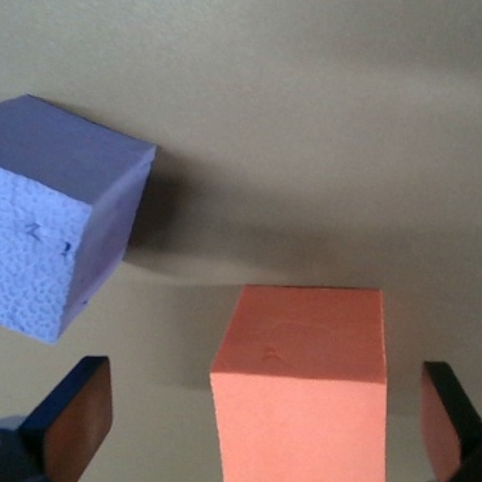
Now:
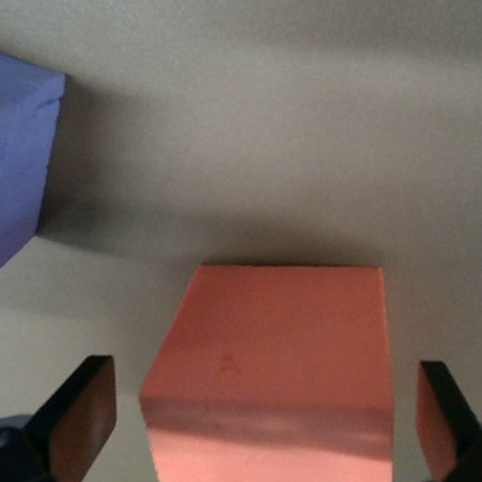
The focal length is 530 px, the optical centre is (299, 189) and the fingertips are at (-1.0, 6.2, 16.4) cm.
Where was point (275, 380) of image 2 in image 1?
[304, 365]
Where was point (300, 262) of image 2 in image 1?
[321, 285]
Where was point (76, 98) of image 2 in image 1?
[162, 162]
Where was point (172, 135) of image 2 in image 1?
[228, 188]
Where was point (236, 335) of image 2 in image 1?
[275, 334]
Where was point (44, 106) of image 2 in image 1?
[142, 169]
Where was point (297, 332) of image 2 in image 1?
[319, 334]
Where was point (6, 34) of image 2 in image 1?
[117, 116]
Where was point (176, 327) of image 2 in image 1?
[232, 328]
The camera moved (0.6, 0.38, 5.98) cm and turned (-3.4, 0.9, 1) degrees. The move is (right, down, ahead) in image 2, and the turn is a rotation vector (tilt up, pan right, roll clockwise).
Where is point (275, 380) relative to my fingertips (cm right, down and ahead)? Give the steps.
Same point in image 1: (304, 365)
Lens distortion: small
Without the rotation = (304, 365) rotated by (3.4, -0.9, -1) degrees = (298, 331)
Disparity in y = 331 - 380 = -49 px
Pixels from centre = 331 - 189 = 142 px
Depth = (focal length * move down - pixels from centre * move ahead) / disparity = (530 * 0.38 - 142 * 5.98) / (-49) = (201.4 - 849.16) / (-49) = -647.76 / (-49) = 13.2 cm
Right of the camera = (x - centre x) * depth / focal length = (275 - 299) * 13.2 / 530 = -0.6 cm
Down from the camera = (y - centre y) * depth / focal length = (380 - 189) * 13.2 / 530 = 4.8 cm
Offset = (right, down, depth) - fingertips = (-0.6, 4.8, 13.2) - (-1.0, 6.2, 16.4) = (0.4, -1.4, -3.2) cm
Is that point where the fingertips would close? maybe
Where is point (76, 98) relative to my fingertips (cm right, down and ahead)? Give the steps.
Same point in image 1: (162, 162)
Lens distortion: small
Without the rotation = (162, 162) rotated by (3.4, -0.9, -1) degrees = (152, 133)
Disparity in x = 152 - 76 = 76 px
Pixels from centre = 152 - 299 = -147 px
Depth = (focal length * move right - pixels from centre * move ahead) / disparity = (530 * 0.6 - (-147) * 5.98) / 76 = (318 - (-879.06)) / 76 = 1197.06 / 76 = 15.8 cm
Right of the camera = (x - centre x) * depth / focal length = (76 - 299) * 15.8 / 530 = -6.6 cm
Down from the camera = (y - centre y) * depth / focal length = (98 - 189) * 15.8 / 530 = -2.7 cm
Offset = (right, down, depth) - fingertips = (-6.6, -2.7, 15.8) - (-1.0, 6.2, 16.4) = (-5.6, -8.9, -0.6) cm
Is that point where the fingertips would close? no
